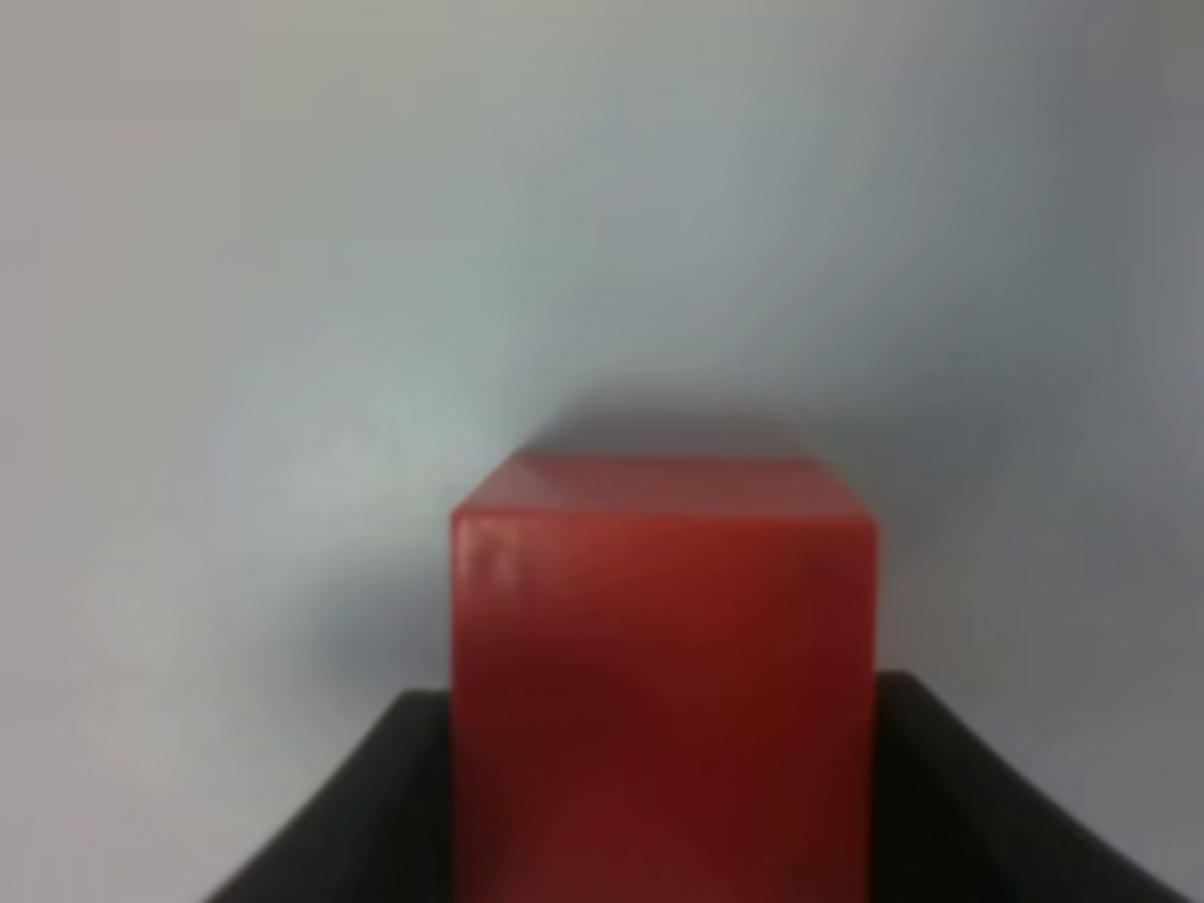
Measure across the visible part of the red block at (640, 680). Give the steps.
Real size ≈ 3.9 cm
Opposite edges: (454, 679), (872, 683)
Size in the image = √((872 - 454)² + (683 - 679)²) = 418 px
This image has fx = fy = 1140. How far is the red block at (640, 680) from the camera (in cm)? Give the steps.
Depth = focal length × real size / size in the image = 1140 × 3.9 / 418 = 10.6 cm
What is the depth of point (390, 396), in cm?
14.0
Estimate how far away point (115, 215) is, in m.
0.138
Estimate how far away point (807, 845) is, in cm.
11.0
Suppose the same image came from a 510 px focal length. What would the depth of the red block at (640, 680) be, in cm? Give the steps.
Depth = focal length × real size / size in the image = 510 × 3.9 / 418 = 4.8 cm
